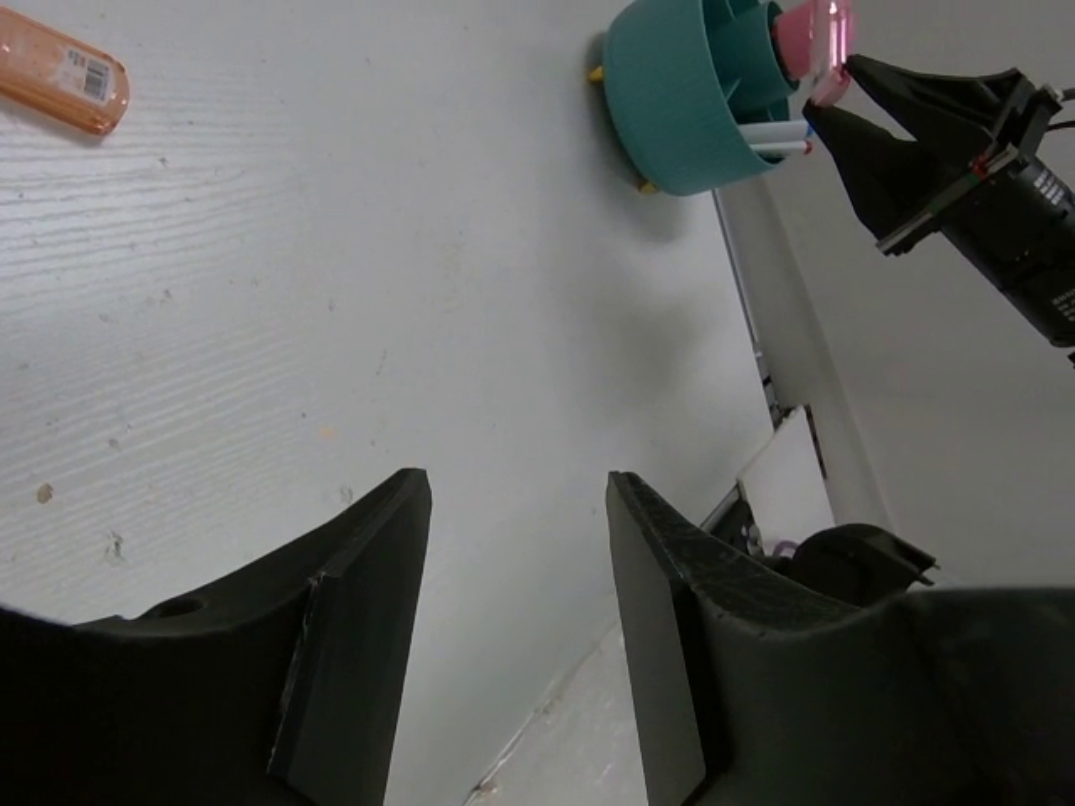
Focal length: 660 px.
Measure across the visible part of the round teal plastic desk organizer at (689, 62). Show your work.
True size ≈ 12.5 cm
Opposite edges: (607, 98), (786, 98)
Apparent size = 786 - 607 = 179 px
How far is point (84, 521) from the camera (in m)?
0.210
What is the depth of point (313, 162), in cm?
29.1
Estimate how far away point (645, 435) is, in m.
0.474
